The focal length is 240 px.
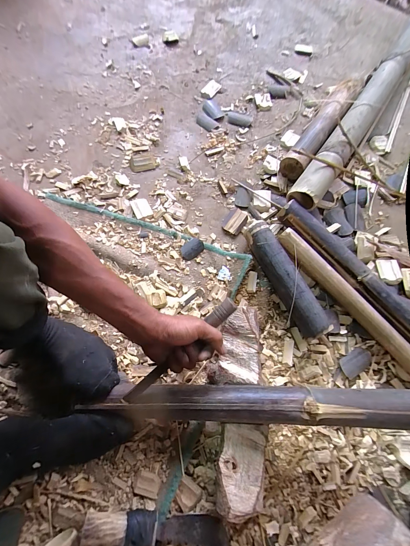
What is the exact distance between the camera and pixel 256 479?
0.365 meters

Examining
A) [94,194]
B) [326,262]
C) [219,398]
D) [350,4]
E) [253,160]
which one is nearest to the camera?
[219,398]

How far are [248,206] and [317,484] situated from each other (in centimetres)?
57.6

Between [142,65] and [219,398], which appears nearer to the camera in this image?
[219,398]

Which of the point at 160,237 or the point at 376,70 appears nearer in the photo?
the point at 160,237

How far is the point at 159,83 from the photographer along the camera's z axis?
73.7 cm

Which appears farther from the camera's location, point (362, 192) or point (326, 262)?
point (362, 192)

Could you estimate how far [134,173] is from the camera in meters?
0.620

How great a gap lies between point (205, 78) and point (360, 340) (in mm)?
822

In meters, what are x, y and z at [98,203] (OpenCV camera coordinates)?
(-0.257, -0.167, 0.580)

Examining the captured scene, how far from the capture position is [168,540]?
1.177 ft

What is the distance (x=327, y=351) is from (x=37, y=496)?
580 millimetres

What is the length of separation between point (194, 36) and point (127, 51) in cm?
22.1

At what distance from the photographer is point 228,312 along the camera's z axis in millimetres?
385

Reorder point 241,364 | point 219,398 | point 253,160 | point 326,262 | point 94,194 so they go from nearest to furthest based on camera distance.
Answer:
1. point 219,398
2. point 241,364
3. point 326,262
4. point 94,194
5. point 253,160

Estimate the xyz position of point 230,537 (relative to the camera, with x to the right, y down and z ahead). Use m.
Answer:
(0.042, 0.441, 0.380)

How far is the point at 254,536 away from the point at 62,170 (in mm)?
853

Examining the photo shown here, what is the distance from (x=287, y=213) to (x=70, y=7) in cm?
98.4

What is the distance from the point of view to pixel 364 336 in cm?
50.3

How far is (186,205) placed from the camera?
23.71 inches

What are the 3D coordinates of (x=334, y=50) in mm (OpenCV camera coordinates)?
(419, -723, 848)

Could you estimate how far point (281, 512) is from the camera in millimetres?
394

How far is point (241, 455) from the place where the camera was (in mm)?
377
